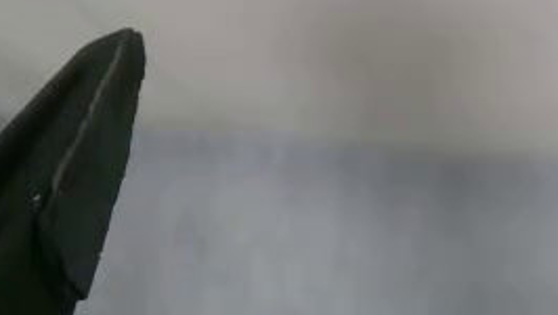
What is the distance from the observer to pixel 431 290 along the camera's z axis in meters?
0.777

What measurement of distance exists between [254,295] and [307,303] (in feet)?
0.226

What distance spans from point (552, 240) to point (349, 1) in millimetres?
382

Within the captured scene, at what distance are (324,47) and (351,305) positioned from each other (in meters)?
0.368

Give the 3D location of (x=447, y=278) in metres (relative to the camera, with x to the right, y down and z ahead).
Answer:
(0.188, 0.133, 0.771)

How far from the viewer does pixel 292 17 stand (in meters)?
0.515

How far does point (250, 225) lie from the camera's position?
877 mm

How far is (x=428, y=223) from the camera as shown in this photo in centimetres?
76.5

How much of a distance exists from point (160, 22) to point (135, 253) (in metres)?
0.458

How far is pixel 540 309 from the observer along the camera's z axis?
2.371 ft

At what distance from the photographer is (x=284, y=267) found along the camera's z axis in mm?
856

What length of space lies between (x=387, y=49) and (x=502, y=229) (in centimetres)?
29.7

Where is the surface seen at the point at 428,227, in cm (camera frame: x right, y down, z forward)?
(16.7, 7.7, 76.6)

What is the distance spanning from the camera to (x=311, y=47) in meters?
0.554

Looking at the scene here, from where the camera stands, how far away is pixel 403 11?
47.1 cm

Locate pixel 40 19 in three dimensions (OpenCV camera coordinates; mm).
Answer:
(-204, -120, 611)

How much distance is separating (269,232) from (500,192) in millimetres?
286

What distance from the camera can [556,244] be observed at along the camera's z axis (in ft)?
2.297
